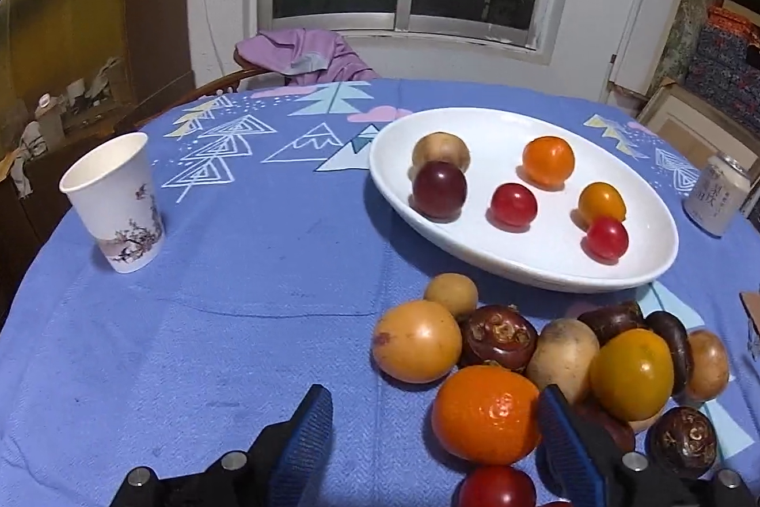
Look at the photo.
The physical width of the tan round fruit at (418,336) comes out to 4.0 centimeters.
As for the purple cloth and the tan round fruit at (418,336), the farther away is the purple cloth.
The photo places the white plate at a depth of 22.9 centimeters.
